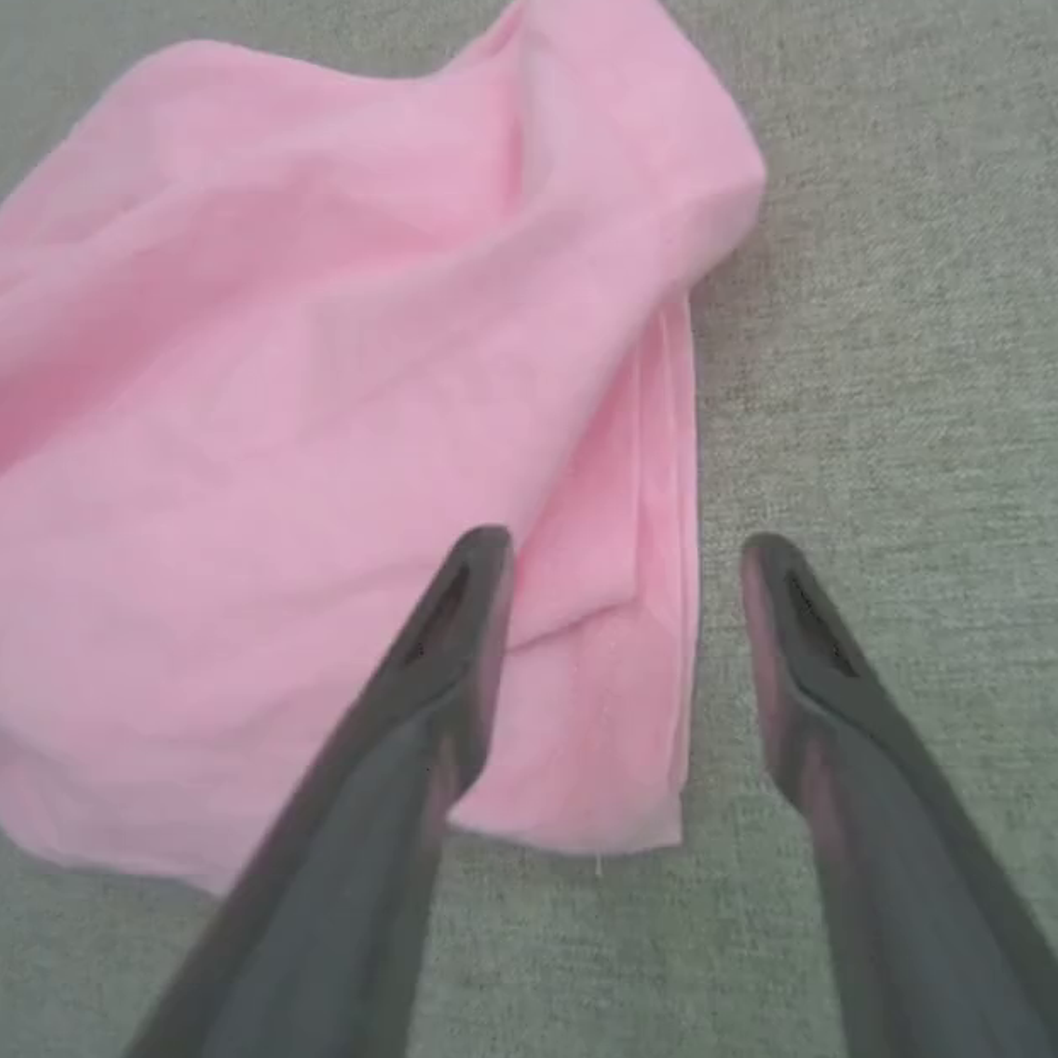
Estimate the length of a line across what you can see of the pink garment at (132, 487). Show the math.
Physical size ≈ 17.1 cm
Edge pixels: (84, 865), (189, 44)
Size in pixels = √((189 - 84)² + (865 - 44)²) = 828 px
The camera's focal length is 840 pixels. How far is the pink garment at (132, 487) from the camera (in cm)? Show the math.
Depth = focal length · physical size / size in pixels = 840 · 17.1 / 828 = 17.3 cm
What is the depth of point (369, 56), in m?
0.214
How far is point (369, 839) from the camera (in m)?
0.068
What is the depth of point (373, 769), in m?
0.074
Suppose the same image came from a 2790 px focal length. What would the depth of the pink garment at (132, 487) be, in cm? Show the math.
Depth = focal length · physical size / size in pixels = 2790 · 17.1 / 828 = 57.6 cm
